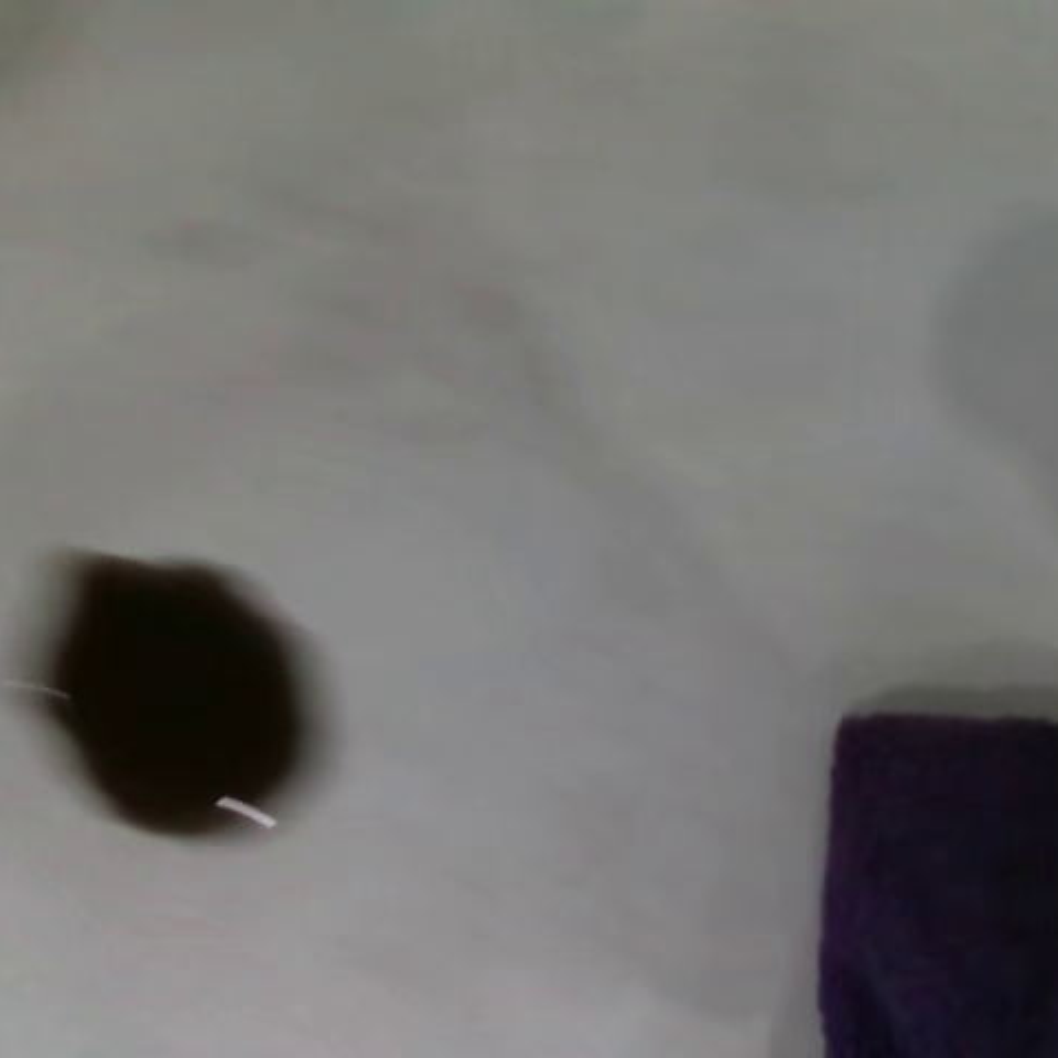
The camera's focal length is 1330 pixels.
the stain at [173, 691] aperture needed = 4.8 cm
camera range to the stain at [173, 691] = 23.7 cm
